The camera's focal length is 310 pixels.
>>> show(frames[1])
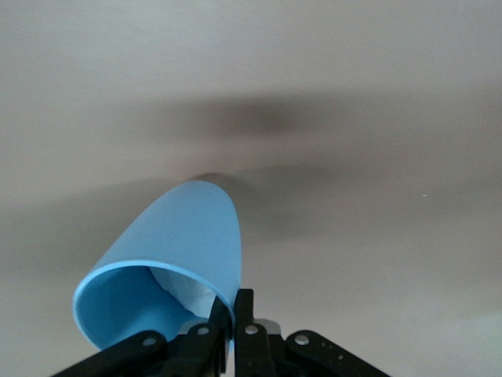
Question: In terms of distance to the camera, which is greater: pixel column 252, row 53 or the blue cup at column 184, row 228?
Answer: Pixel column 252, row 53

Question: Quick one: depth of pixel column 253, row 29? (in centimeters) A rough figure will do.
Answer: 22 cm

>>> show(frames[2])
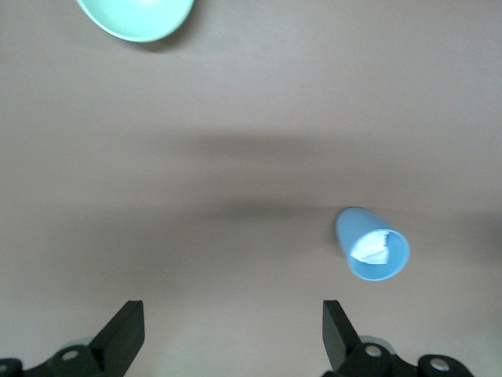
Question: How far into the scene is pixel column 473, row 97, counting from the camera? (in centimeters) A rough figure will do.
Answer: 44 cm

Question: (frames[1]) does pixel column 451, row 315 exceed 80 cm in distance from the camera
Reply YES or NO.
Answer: NO

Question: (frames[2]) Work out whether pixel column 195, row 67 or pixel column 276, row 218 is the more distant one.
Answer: Pixel column 276, row 218

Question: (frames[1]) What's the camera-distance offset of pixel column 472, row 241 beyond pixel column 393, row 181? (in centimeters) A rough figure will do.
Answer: 5 cm

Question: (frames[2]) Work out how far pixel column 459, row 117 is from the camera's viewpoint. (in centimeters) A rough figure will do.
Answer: 45 cm

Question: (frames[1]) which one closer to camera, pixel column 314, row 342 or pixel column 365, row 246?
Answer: Pixel column 314, row 342

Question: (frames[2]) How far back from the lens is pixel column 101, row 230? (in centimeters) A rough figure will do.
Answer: 48 cm

